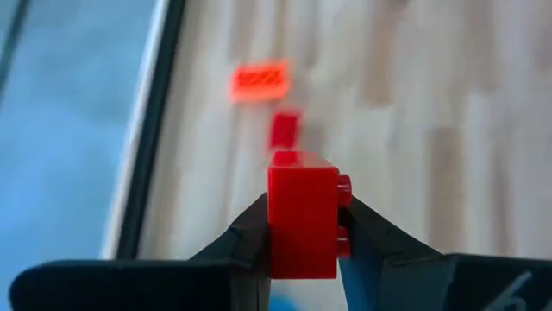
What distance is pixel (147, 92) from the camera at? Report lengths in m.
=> 0.343 m
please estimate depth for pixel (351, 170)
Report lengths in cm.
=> 32.4 cm
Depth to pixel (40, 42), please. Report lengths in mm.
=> 1436 mm
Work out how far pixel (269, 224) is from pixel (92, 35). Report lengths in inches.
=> 69.5 in
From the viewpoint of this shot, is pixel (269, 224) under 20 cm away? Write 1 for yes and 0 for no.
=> 1
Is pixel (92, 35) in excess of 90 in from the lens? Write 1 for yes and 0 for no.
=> 0
